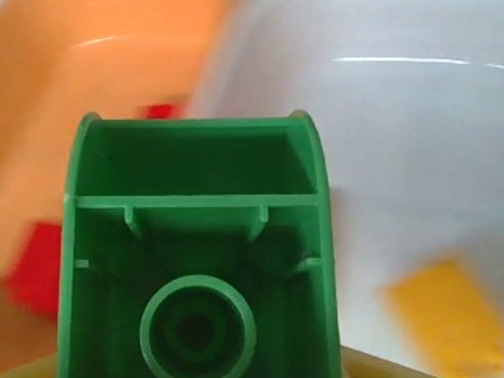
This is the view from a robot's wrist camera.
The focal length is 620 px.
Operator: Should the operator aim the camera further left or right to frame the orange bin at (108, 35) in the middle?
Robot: left
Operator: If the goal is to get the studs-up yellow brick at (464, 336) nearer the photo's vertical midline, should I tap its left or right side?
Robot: right
